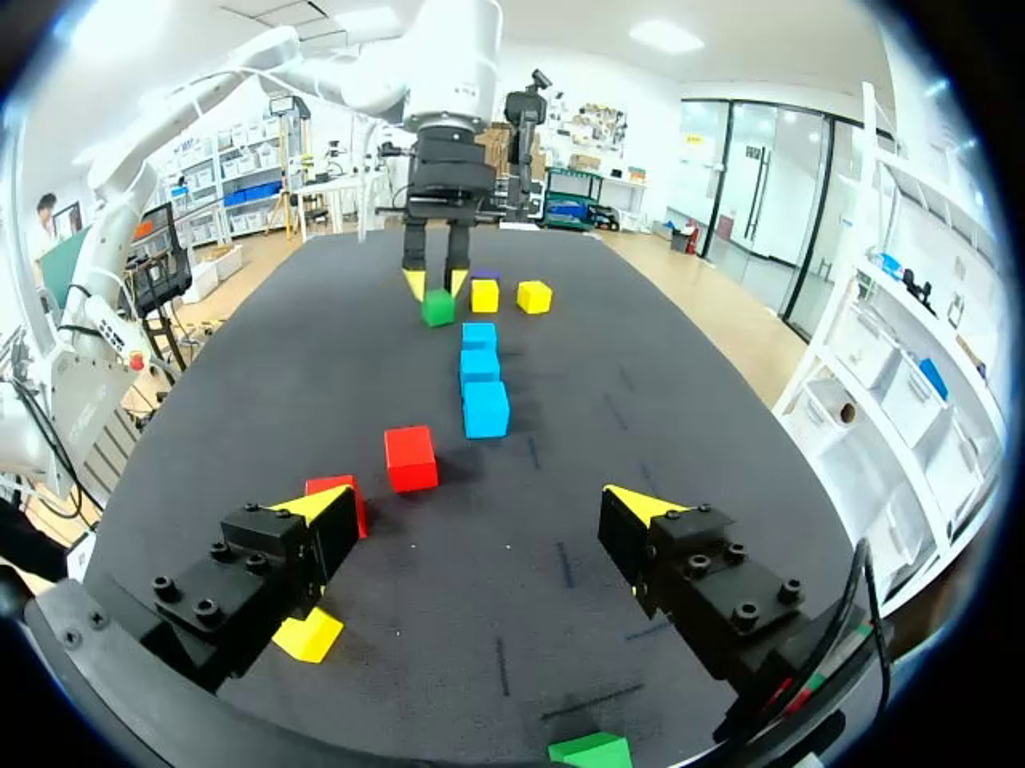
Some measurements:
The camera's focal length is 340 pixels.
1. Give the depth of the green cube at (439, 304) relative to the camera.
36.2 cm
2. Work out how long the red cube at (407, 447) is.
4.2 cm
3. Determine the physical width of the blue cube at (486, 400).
3.2 cm
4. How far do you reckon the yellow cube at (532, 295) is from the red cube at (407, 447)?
25.9 cm
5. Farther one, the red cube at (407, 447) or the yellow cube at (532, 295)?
the yellow cube
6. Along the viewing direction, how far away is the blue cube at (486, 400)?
24.2 cm
